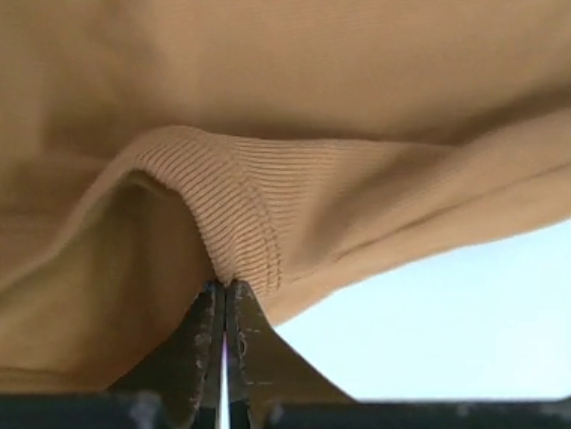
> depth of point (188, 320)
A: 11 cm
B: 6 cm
A
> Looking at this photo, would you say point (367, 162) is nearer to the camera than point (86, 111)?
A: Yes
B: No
B
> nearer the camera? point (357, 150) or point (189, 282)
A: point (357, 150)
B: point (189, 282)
B
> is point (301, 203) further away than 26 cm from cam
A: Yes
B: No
B
